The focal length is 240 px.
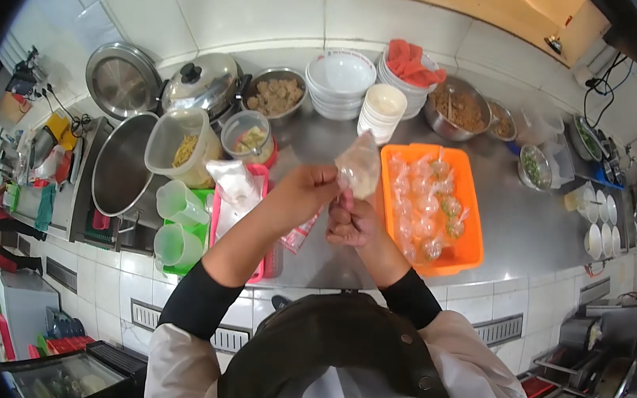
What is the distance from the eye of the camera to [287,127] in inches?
26.85

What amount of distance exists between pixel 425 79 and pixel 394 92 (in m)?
0.090

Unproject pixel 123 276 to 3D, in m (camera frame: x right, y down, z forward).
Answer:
(-1.679, 0.629, 1.487)

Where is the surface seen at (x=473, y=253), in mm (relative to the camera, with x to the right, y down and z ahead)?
(374, 131, 489)

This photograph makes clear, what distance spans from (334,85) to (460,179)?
1.361 feet

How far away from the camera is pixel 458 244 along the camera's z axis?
54.5 centimetres

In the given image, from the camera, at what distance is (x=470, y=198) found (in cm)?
51.7

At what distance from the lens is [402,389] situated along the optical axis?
16.5 centimetres

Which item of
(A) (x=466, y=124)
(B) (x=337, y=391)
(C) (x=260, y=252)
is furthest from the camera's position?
(A) (x=466, y=124)

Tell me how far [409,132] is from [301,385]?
2.322ft

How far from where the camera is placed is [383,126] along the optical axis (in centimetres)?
53.4

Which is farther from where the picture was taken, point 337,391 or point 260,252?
point 260,252

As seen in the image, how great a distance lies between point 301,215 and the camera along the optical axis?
24.5 cm

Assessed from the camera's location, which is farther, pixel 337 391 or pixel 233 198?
pixel 233 198

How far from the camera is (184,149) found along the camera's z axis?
0.586 metres

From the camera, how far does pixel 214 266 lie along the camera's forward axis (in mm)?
240

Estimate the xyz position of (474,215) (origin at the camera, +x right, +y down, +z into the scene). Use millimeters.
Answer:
(379, 36, 503)

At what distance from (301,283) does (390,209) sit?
0.272 m

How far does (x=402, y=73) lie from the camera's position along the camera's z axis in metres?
0.490

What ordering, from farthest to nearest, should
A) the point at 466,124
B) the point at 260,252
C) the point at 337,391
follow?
the point at 466,124 > the point at 260,252 > the point at 337,391

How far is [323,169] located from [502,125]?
2.485ft

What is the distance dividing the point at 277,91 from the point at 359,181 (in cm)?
50.9
